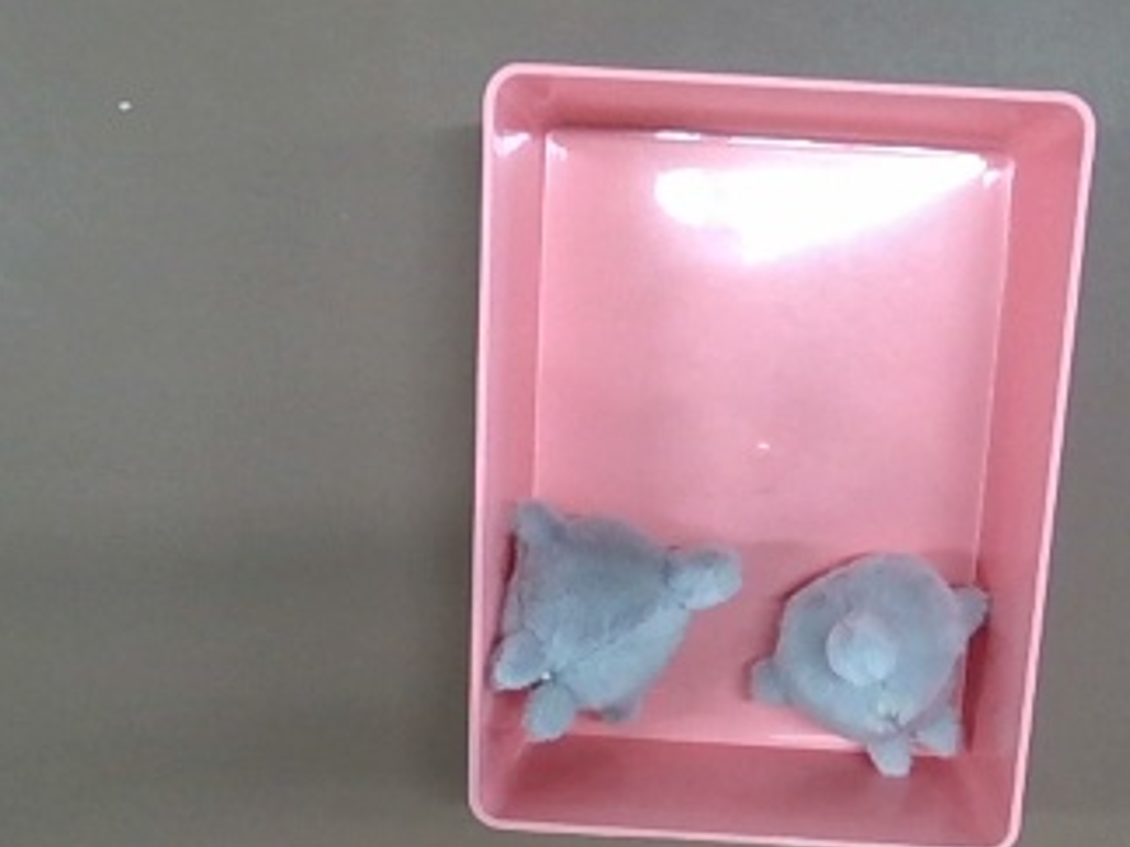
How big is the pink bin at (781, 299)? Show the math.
Real size ≈ 32.7 cm
Edges: (751, 840), (791, 82)
Apparent size = √((791 − 751)² + (840 − 82)²) = 759 px
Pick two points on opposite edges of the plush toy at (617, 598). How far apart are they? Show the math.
Real size ≈ 8.5 cm
Edges: (593, 712), (632, 531)
Apparent size = √((632 − 593)² + (712 − 531)²) = 185 px
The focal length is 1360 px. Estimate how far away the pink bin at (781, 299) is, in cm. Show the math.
Distance from the camera = focal length × real size / apparent size = 1360 × 32.7 / 759 = 58.6 cm
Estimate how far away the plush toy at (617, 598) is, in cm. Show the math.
Distance from the camera = focal length × real size / apparent size = 1360 × 8.5 / 185 = 62.5 cm
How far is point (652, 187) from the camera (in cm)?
63.6
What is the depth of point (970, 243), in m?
0.637
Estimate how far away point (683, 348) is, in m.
0.653
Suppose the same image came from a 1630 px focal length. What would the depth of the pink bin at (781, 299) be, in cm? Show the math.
Distance from the camera = focal length × real size / apparent size = 1630 × 32.7 / 759 = 70.2 cm
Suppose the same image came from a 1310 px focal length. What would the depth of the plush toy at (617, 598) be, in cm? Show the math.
Distance from the camera = focal length × real size / apparent size = 1310 × 8.5 / 185 = 60.2 cm
